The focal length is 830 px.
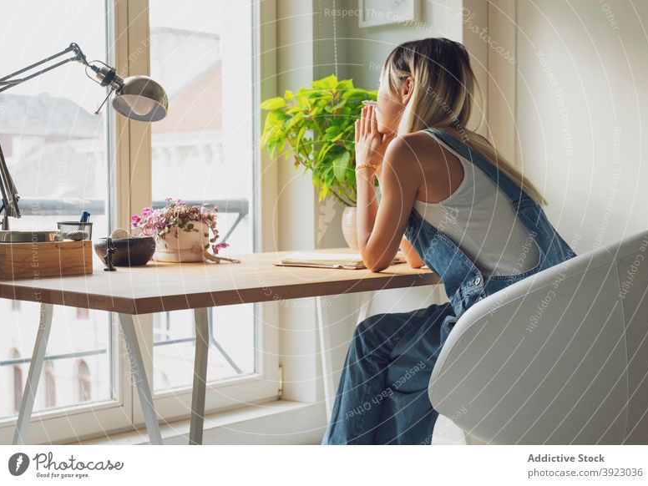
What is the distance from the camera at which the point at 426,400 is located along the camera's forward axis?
5.44 ft

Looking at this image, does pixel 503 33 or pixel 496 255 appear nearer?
pixel 496 255

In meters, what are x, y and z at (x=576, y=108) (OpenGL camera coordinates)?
(0.72, 0.38, -2.36)

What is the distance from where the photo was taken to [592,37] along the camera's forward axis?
231cm

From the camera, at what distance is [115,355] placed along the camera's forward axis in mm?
2347

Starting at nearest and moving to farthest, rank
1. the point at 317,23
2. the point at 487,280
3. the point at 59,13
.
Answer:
the point at 487,280 → the point at 59,13 → the point at 317,23

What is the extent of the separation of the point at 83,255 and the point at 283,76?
1.30m

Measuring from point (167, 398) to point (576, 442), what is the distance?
1.44 meters

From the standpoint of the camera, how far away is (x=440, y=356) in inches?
53.8

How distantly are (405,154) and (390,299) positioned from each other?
1.13 metres

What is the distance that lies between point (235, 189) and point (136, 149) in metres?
0.47

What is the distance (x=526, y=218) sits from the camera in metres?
1.64

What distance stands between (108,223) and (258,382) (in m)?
0.79

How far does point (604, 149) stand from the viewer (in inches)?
90.3

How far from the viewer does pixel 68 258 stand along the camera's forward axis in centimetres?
163

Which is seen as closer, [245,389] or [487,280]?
[487,280]

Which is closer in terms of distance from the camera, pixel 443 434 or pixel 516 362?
pixel 516 362

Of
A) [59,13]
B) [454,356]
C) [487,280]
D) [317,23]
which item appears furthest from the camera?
[317,23]

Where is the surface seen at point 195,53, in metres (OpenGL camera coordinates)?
(-0.40, 0.60, -2.61)

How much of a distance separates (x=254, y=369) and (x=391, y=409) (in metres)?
1.22

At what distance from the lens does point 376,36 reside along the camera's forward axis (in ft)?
8.80

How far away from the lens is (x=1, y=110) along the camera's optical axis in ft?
6.96

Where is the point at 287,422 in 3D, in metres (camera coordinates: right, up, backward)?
(-0.12, -0.59, -2.71)
